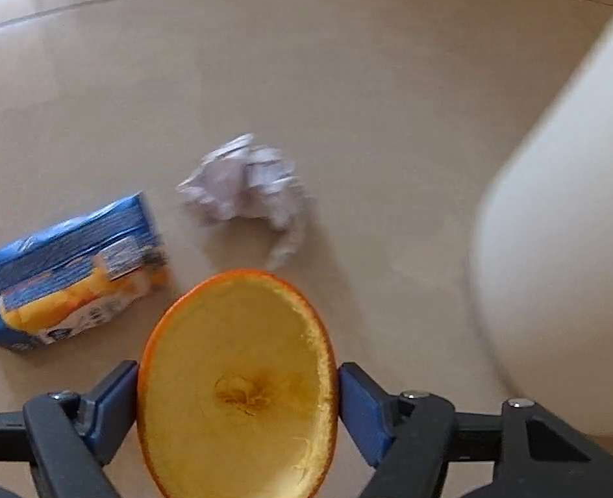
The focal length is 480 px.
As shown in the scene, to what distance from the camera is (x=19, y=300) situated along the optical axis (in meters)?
0.219

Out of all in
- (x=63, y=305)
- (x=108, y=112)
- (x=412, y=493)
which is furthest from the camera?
(x=108, y=112)

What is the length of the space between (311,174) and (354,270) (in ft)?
0.240

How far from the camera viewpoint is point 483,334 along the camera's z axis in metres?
0.306

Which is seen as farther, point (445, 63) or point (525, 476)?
point (445, 63)

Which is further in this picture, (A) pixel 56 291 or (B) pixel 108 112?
(B) pixel 108 112

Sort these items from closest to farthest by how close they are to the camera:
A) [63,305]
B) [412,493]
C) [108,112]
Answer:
[412,493] → [63,305] → [108,112]

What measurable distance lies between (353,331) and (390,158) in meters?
0.132

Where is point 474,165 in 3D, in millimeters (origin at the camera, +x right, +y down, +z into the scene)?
(133, -65, 359)

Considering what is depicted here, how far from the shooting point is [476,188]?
0.352 metres

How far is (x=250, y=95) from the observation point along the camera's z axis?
350 millimetres

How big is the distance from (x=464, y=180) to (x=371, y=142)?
0.077 metres

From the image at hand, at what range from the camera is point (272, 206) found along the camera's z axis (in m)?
0.287

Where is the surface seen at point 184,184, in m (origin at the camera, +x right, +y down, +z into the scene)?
(-0.077, -0.041, 0.297)

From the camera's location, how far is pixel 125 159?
313 mm

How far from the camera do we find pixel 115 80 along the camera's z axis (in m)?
0.338

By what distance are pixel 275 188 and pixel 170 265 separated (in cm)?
7.9

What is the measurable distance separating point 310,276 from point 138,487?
0.165m

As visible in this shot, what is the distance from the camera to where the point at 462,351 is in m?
0.299

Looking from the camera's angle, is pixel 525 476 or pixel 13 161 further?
pixel 13 161

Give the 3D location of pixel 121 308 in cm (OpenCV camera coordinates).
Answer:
(-10.5, 3.4, 26.0)

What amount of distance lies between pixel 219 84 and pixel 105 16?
0.440ft

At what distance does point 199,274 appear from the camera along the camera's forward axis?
286 millimetres
